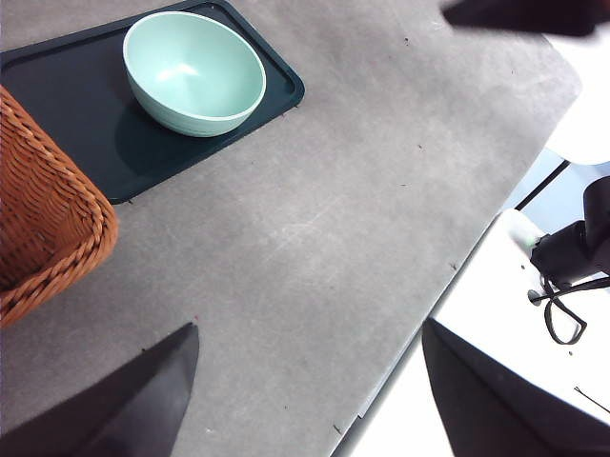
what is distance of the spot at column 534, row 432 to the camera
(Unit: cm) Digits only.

7.1

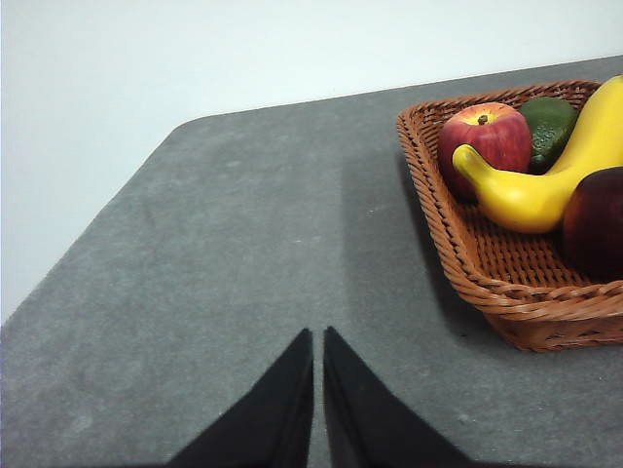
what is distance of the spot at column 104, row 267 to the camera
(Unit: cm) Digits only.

38.7

